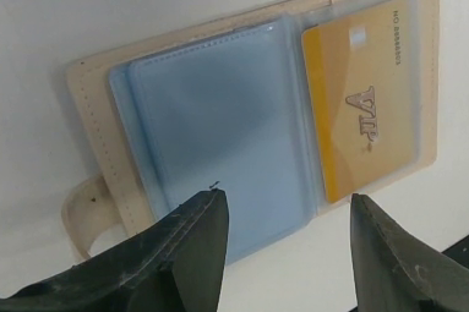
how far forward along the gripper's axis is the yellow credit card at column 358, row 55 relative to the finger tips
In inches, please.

3.1 inches

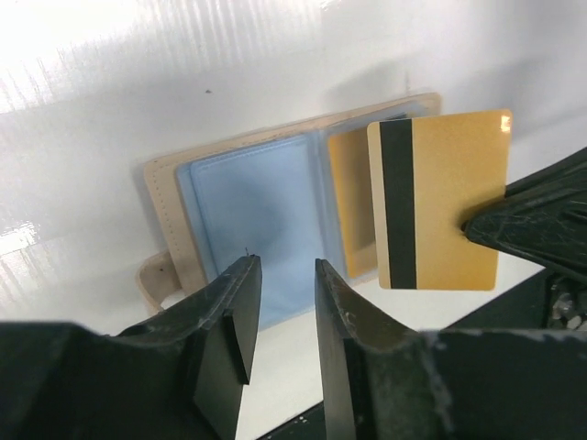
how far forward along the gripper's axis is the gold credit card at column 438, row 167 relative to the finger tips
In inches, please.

1.2 inches

